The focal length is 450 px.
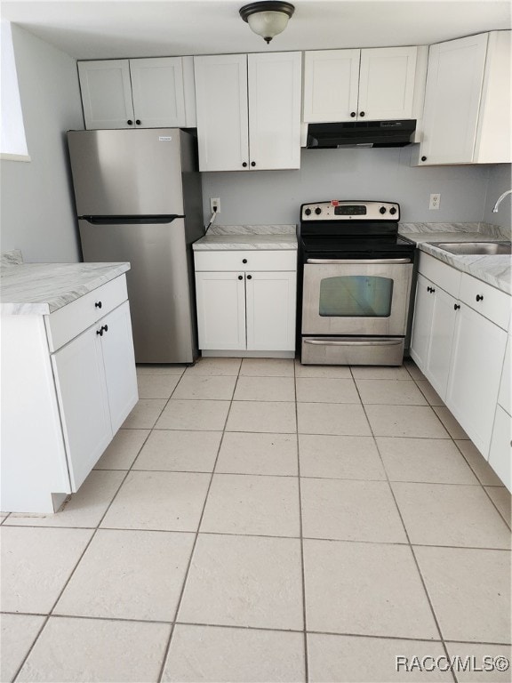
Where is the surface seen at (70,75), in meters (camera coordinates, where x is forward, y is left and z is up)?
(2.85, 1.19, 1.71)

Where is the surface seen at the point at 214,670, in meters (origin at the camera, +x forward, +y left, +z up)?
(1.18, 0.11, -0.87)

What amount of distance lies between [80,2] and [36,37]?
60cm

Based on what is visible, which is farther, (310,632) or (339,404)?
(339,404)

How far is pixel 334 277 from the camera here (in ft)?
9.70

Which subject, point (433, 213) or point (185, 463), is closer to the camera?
point (185, 463)

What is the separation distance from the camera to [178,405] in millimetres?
2615

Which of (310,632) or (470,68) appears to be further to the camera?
(470,68)

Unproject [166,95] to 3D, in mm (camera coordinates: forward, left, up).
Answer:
(2936, 589, 1620)

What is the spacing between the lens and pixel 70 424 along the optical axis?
1.67 meters

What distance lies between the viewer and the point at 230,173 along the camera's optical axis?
3352mm

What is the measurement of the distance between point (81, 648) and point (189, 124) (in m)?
2.89

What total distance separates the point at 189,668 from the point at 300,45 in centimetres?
313

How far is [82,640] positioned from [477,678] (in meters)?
1.08

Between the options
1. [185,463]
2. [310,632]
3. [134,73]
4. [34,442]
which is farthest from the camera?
[134,73]

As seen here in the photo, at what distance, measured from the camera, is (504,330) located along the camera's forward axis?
67.8 inches

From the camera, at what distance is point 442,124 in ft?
9.25

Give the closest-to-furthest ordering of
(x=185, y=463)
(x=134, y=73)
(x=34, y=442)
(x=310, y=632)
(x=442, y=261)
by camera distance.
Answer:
(x=310, y=632), (x=34, y=442), (x=185, y=463), (x=442, y=261), (x=134, y=73)

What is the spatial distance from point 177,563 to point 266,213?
2610 millimetres

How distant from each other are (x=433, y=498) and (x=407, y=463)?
24cm

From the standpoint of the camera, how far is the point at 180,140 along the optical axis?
2693 millimetres

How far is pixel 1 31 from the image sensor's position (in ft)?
7.45

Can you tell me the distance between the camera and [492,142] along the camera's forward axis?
2691 millimetres
